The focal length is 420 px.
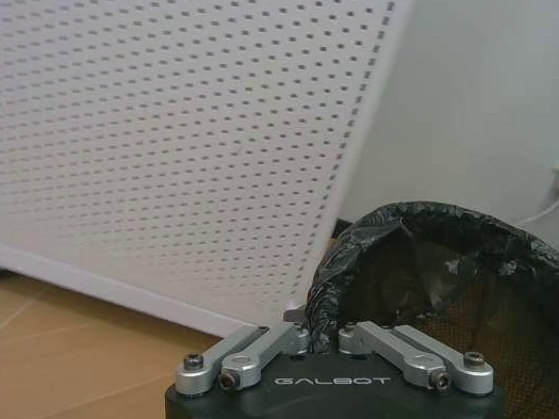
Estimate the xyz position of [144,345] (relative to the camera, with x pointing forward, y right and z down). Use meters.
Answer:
(0.659, -0.211, 0.214)

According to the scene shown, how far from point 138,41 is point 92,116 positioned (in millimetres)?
114

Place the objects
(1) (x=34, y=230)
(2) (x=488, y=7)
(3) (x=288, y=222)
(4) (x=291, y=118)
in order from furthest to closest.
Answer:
(2) (x=488, y=7)
(1) (x=34, y=230)
(3) (x=288, y=222)
(4) (x=291, y=118)

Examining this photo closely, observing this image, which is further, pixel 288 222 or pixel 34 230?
pixel 34 230

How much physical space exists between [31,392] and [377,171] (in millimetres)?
810

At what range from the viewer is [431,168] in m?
0.999

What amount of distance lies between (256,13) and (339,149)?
171mm

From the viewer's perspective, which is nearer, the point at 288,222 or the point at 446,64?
the point at 288,222

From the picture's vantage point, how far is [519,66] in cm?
87.7

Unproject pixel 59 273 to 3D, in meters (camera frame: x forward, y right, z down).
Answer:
(0.641, -0.331, 0.097)

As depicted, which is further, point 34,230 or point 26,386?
point 34,230

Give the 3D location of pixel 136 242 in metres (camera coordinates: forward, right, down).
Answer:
(0.592, -0.198, 0.046)

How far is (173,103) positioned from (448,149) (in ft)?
2.317

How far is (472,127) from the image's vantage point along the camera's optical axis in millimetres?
944

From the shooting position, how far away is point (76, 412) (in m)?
0.541

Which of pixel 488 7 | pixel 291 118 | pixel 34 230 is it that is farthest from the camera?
pixel 488 7

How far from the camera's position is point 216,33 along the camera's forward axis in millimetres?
459

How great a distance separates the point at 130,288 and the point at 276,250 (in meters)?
0.236

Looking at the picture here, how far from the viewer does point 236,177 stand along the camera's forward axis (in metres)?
0.524

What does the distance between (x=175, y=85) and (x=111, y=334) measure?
406mm

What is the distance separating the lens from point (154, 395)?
1.931 ft

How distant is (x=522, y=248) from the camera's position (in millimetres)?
254

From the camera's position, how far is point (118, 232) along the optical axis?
1.937 feet
